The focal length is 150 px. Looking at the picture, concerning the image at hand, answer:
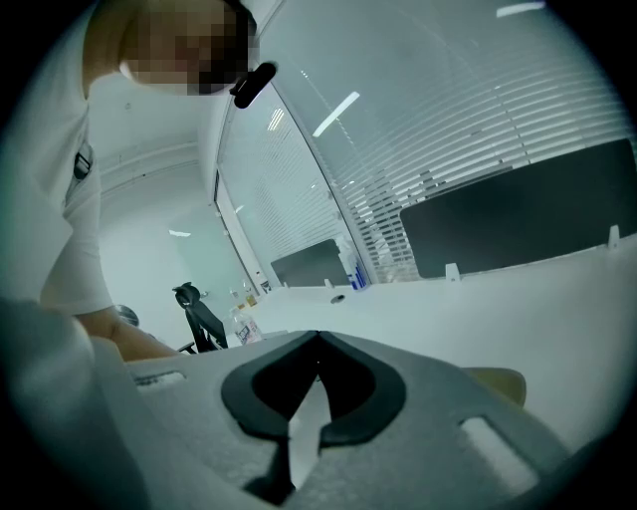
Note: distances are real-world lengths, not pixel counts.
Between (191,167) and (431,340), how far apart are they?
3263 mm

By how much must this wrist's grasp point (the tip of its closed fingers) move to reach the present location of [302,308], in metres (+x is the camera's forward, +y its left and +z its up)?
(0.610, 0.082, -0.214)

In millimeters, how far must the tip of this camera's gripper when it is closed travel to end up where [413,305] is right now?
397

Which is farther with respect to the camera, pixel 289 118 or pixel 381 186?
pixel 289 118

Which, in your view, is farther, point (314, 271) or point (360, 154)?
point (314, 271)

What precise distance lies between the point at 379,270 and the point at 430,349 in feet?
1.178

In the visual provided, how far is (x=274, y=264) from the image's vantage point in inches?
46.39

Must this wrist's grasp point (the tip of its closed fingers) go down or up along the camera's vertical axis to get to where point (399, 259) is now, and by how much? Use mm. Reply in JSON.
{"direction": "up", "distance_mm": 35}

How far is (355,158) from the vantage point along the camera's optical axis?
458mm

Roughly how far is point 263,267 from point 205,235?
130.6 centimetres

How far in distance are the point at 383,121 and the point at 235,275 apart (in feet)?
7.848

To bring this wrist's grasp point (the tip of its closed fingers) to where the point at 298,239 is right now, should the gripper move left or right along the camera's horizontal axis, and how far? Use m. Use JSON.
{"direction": "left", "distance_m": 0.118}

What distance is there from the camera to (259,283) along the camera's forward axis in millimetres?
1232

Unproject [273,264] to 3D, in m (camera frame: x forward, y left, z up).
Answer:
(1.194, 0.382, -0.083)

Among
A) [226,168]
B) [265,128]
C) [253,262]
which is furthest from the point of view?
[253,262]

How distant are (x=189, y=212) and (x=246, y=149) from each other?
5.715 ft

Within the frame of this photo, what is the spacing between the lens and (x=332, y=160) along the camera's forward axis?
0.516m

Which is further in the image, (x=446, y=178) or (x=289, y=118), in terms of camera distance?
(x=289, y=118)

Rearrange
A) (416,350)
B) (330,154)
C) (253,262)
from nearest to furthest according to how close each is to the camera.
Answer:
1. (416,350)
2. (330,154)
3. (253,262)

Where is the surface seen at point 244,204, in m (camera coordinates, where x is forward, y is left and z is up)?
(1.190, 0.656, 0.430)

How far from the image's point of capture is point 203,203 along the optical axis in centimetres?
192.8

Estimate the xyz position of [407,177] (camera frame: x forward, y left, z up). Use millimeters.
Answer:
(373, -253, 222)

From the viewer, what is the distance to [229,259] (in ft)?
6.775

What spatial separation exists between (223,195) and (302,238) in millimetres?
1474

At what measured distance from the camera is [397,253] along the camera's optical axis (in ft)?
1.599

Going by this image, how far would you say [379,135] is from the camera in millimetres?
373

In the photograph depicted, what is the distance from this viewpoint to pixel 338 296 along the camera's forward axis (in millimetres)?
654
